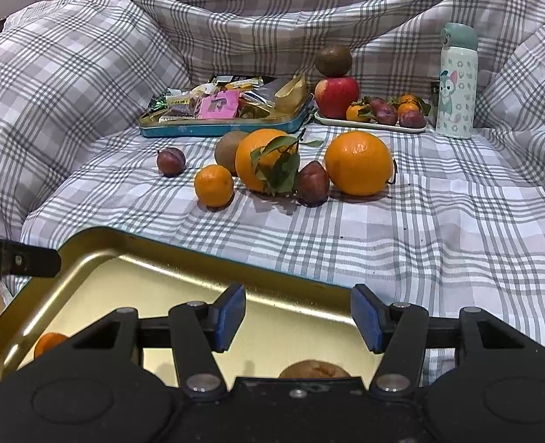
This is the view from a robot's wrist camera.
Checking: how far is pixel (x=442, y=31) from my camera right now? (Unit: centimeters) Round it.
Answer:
About 40 cm
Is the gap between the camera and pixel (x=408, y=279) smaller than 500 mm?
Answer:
Yes
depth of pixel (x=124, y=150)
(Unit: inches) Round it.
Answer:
About 20 in
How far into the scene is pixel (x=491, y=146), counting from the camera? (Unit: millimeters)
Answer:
About 423 mm
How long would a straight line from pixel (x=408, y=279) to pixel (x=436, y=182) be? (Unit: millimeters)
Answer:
About 162 mm
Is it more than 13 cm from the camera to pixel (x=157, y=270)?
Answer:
Yes
